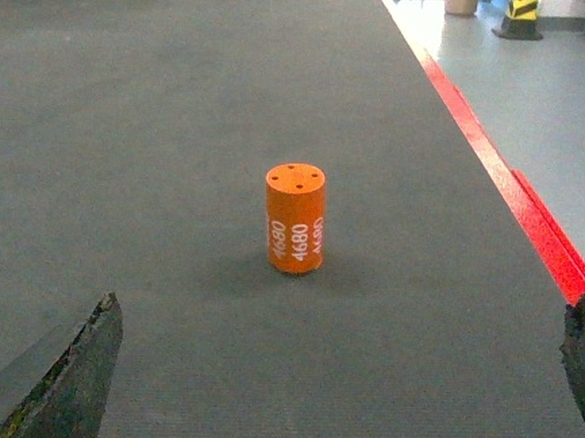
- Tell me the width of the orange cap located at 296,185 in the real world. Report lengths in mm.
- 42 mm
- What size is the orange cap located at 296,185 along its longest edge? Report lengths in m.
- 0.088 m
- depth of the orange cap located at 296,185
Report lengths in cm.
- 40.3 cm
